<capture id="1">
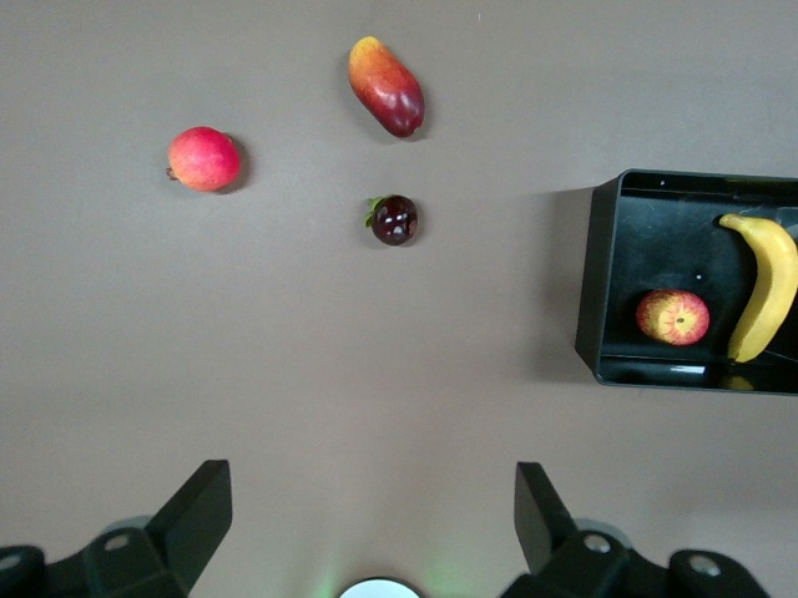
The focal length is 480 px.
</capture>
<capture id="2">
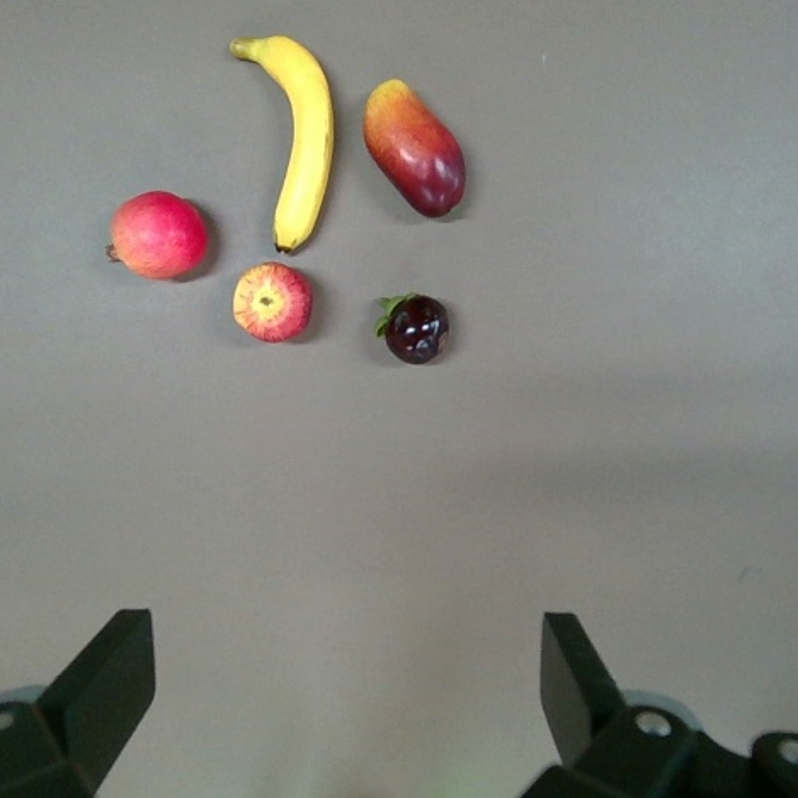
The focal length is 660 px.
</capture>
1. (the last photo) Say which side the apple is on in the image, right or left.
Left
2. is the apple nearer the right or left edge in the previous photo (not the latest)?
Right
